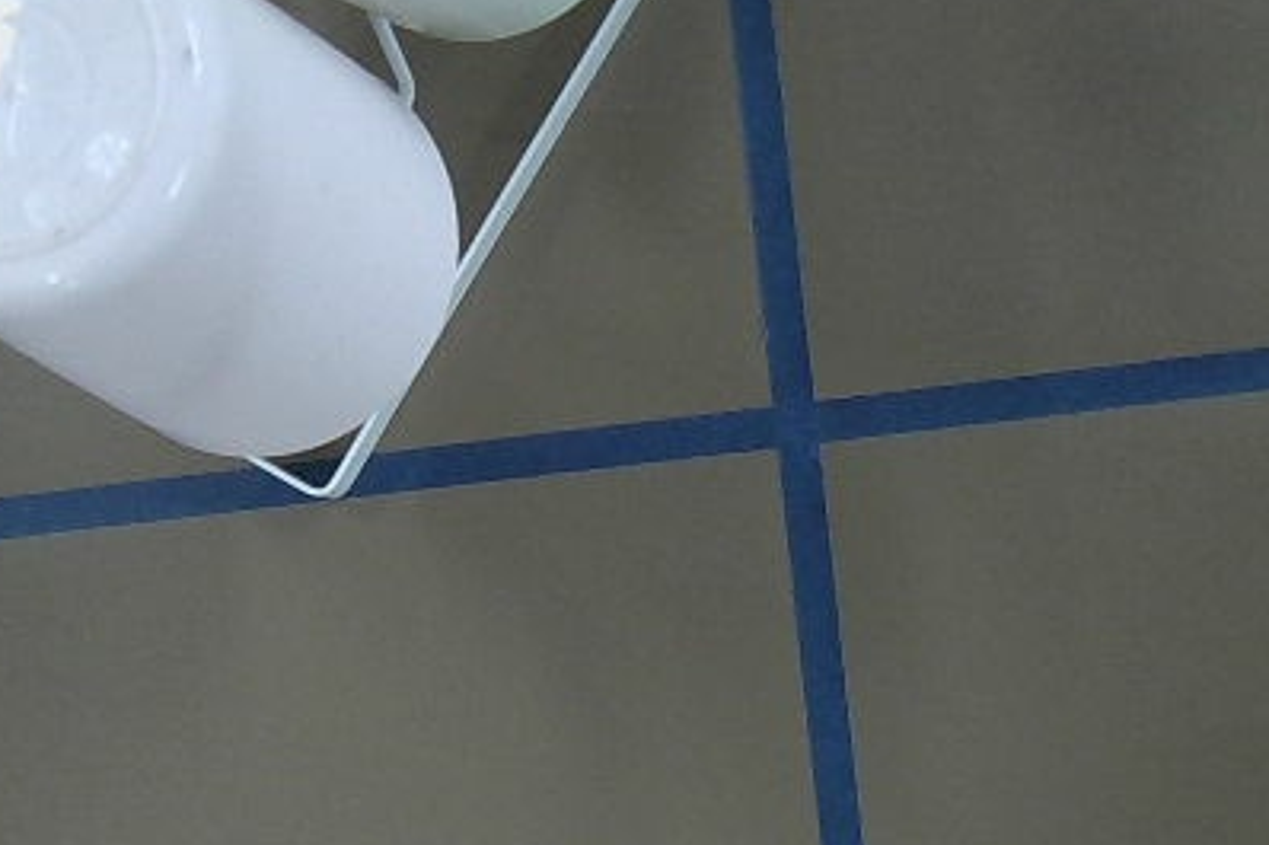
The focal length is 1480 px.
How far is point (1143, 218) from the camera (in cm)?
34.3
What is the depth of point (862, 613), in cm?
34.7
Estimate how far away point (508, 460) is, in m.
0.35
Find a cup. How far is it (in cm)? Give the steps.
Pixel: (122, 161)
Edge pixels: (28, 353), (263, 0)
Size in the image = √((263 - 28)² + (353 - 0)²) = 424 px
Real size ≈ 6.2 cm
Depth = focal length · real size / size in the image = 1480 · 6.2 / 424 = 21.6 cm
